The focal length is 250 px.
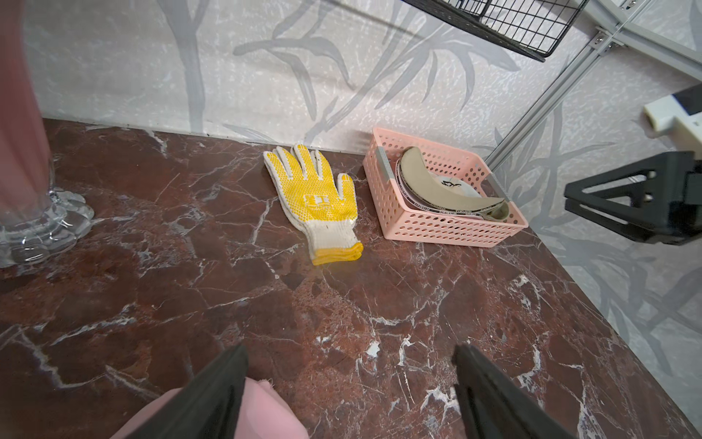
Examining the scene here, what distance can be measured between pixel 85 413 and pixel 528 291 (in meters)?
0.633

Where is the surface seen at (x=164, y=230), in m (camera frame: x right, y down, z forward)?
(-0.226, 0.014, 0.301)

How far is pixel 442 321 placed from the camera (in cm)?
37.0

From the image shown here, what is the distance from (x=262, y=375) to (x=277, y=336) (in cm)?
3.8

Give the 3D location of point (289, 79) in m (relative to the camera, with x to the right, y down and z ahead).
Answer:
(-0.106, -0.228, 0.432)

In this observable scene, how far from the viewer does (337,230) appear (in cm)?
37.6

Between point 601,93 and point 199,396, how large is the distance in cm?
88.0

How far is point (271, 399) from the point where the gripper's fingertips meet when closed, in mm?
153

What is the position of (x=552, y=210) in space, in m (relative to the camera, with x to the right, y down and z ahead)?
(0.550, -0.020, 0.669)

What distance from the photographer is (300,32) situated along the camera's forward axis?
387mm

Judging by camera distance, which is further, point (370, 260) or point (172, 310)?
point (370, 260)

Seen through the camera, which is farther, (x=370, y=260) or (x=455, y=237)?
(x=455, y=237)

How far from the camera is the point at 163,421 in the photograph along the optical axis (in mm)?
60

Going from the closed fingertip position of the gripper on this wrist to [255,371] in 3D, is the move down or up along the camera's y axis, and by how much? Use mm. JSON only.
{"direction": "down", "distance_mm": 95}

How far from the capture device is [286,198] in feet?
1.252

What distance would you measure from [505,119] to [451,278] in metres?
0.517

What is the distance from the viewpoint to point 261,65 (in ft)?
1.320

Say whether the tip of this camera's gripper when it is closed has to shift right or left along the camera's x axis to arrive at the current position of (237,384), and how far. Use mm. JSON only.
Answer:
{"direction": "left", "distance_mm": 40}

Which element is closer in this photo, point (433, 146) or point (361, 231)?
point (361, 231)

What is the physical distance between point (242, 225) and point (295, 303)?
0.128 m

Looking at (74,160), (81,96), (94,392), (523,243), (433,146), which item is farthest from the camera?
(523,243)

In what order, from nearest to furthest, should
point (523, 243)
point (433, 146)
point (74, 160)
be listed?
point (74, 160) < point (433, 146) < point (523, 243)

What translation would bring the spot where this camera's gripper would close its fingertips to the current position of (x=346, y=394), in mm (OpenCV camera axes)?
(-4, 127, 171)

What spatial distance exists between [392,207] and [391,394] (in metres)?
0.239

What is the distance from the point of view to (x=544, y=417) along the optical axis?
6.2cm

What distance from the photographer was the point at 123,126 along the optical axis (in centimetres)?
37.2

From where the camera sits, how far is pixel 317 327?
29.8cm
